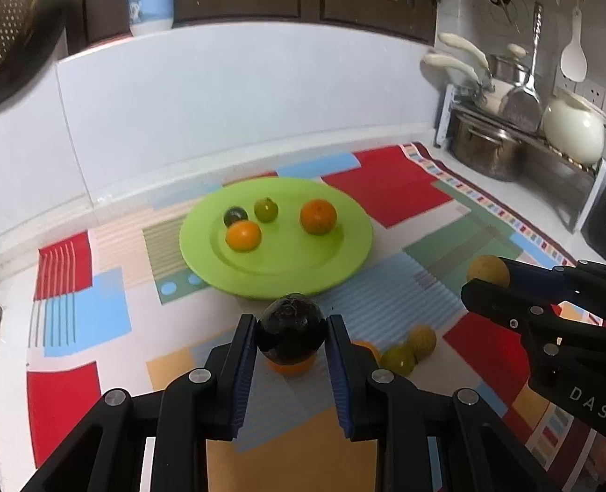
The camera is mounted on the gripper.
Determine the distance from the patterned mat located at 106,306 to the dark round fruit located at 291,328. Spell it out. twenty-four centimetres
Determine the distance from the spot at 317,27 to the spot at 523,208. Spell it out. forty-nine centimetres
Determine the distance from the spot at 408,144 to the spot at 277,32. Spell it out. thirty-six centimetres
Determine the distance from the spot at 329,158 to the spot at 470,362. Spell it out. thirty-eight centimetres
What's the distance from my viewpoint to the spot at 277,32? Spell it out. thirty-one centimetres
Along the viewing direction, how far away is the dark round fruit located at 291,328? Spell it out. ten centimetres
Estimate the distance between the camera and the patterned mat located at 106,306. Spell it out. twenty-four centimetres
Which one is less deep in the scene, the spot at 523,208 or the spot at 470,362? the spot at 470,362
